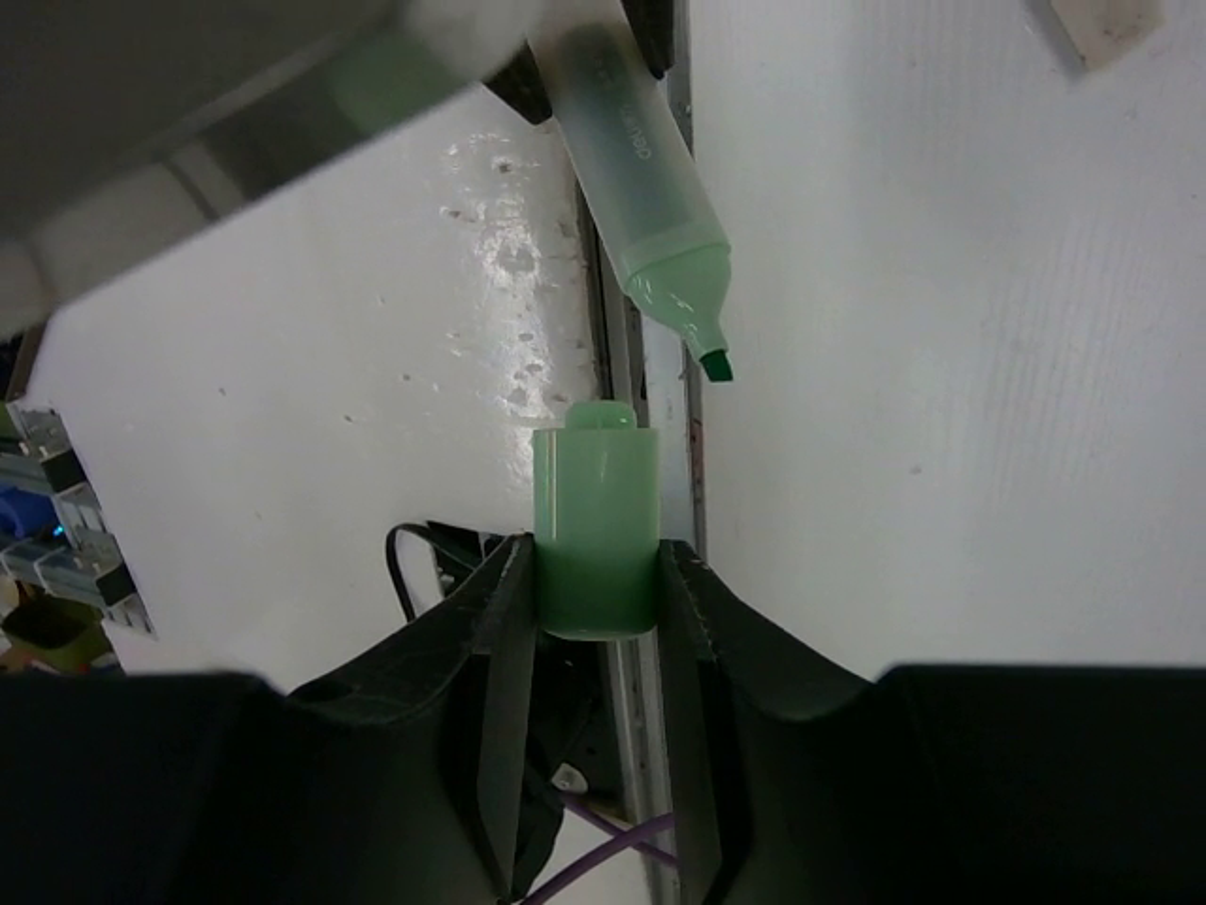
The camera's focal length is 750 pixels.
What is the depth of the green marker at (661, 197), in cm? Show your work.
Real size ~ 2.3 cm
Edges: (598, 225), (700, 181)
Apparent size = sqrt((700 - 598)**2 + (225 - 181)**2) = 111 px
Depth = focal length * real size / apparent size = 750 * 2.3 / 111 = 15.5 cm
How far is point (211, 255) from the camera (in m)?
0.447
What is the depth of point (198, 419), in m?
0.525
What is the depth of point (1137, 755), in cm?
3.1
